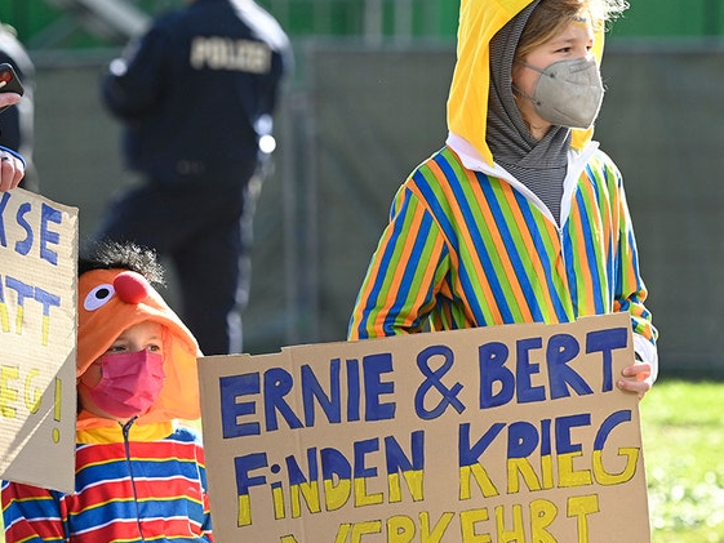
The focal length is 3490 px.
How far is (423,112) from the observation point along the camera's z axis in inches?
847

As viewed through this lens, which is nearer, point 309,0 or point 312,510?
point 312,510

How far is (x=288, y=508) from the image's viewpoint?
6419mm

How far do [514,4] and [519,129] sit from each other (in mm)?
268

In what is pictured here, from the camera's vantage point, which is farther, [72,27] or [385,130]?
[72,27]

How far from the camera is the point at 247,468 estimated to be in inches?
252

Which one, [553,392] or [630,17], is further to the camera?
[630,17]

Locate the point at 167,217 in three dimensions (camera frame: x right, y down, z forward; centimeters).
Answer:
(-86, -24, 1534)

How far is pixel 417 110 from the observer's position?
21.5 m

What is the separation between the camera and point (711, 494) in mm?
13531

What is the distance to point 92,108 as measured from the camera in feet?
72.2

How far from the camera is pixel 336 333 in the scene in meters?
21.5

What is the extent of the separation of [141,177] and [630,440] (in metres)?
9.38

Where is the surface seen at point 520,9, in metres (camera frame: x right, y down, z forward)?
(0.33, -0.55, 7.27)

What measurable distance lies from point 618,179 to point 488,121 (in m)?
0.34

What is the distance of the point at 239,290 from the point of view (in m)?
15.1

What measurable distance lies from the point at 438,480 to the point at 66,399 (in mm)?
743

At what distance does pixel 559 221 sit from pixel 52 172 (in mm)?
15158

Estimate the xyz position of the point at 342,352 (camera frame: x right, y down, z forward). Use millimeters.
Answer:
(-36, 152, 6512)

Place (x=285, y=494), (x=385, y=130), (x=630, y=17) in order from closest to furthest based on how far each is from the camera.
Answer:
(x=285, y=494)
(x=385, y=130)
(x=630, y=17)

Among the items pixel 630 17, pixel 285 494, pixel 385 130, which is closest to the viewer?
pixel 285 494

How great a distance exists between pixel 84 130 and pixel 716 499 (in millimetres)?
9373

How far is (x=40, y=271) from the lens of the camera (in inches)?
247
